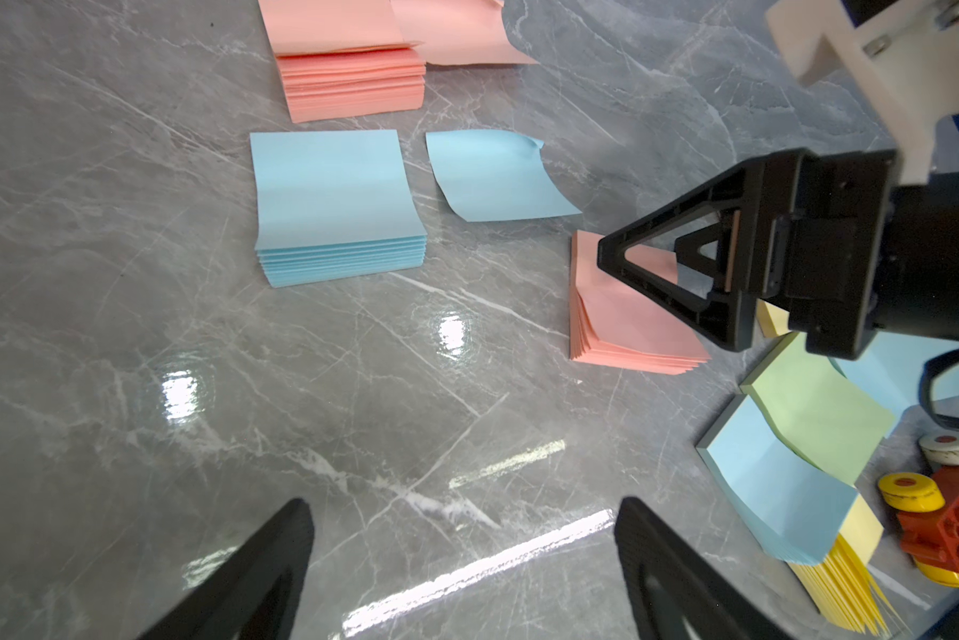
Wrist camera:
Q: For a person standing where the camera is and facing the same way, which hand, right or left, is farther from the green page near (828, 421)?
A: left
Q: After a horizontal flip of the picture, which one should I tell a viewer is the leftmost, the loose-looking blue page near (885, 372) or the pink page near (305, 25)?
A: the loose-looking blue page
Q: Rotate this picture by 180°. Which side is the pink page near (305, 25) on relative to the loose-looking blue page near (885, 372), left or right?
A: right
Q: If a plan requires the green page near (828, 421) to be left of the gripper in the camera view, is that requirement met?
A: no
